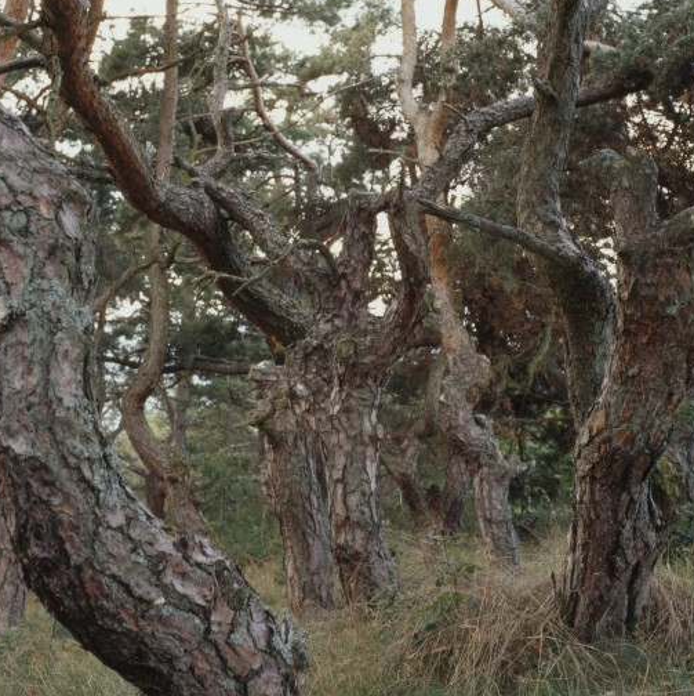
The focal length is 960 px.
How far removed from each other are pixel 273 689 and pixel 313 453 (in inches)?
223

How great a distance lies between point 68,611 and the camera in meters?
2.61

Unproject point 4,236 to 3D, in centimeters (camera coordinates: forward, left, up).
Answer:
(265, 93, 30)

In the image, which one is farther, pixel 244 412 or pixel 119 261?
pixel 244 412

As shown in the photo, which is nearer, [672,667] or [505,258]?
[672,667]

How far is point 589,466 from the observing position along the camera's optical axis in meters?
5.00

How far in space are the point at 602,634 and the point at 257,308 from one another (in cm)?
443

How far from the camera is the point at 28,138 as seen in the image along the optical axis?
2786 mm

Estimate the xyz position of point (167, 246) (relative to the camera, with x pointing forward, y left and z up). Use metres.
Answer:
(9.89, 1.84, 1.03)

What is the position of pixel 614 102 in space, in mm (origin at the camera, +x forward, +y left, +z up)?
(10841, -3003, 2741)

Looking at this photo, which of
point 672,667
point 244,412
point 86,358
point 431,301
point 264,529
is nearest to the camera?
point 86,358

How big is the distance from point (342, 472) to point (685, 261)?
3.66 metres

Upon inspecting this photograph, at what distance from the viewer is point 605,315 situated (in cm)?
572

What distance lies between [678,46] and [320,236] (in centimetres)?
750

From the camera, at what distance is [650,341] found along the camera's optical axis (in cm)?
471

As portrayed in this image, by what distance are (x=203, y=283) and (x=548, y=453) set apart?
25.6 feet

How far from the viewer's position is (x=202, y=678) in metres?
2.75

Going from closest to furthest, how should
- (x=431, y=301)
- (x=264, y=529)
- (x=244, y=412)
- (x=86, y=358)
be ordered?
(x=86, y=358), (x=431, y=301), (x=264, y=529), (x=244, y=412)

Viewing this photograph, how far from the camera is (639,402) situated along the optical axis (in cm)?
478

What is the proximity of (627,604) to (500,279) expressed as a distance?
24.3ft

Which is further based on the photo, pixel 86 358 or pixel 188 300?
pixel 188 300

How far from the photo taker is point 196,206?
25.0 ft

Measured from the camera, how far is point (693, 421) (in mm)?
7564
